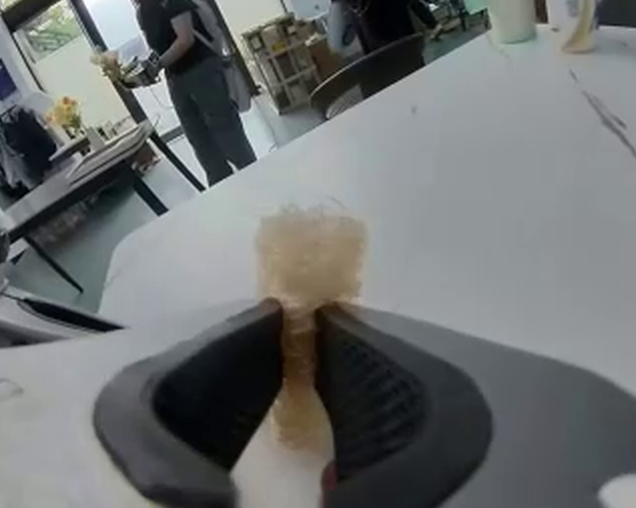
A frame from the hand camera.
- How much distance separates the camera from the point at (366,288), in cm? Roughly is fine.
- About 18 centimeters
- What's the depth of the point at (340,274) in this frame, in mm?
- About 109 millimeters
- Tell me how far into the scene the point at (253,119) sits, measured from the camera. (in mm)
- About 3167 millimeters
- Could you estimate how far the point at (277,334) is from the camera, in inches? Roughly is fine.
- About 4 inches
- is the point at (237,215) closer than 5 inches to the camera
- No
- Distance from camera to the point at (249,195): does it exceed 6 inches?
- Yes
